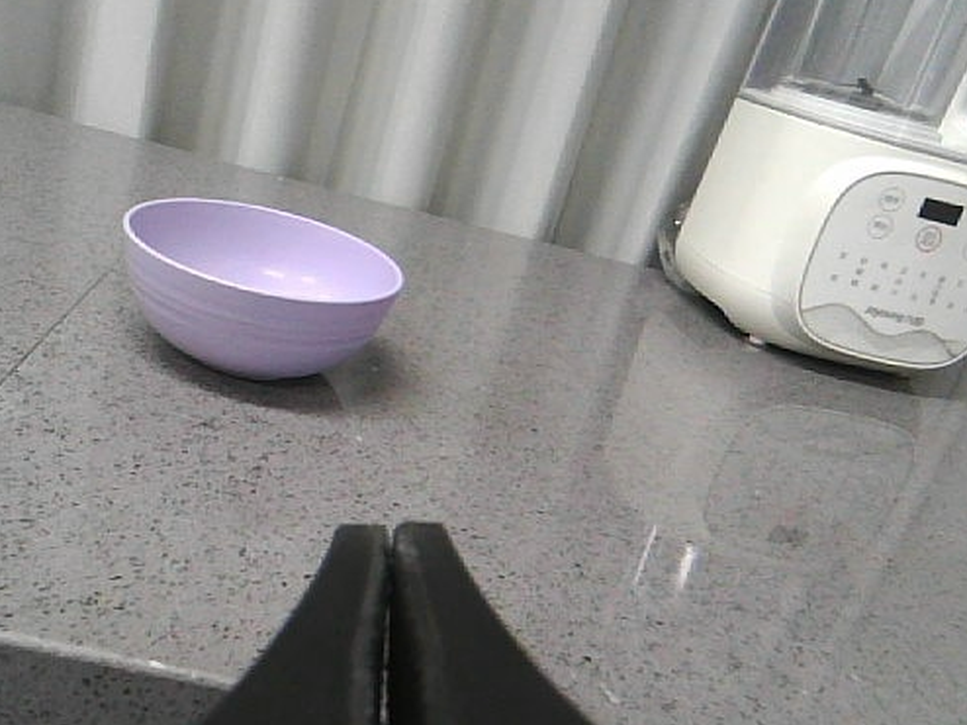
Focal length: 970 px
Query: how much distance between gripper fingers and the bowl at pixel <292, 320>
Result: ~307 millimeters
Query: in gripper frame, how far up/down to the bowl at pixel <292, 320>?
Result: down 65 millimeters
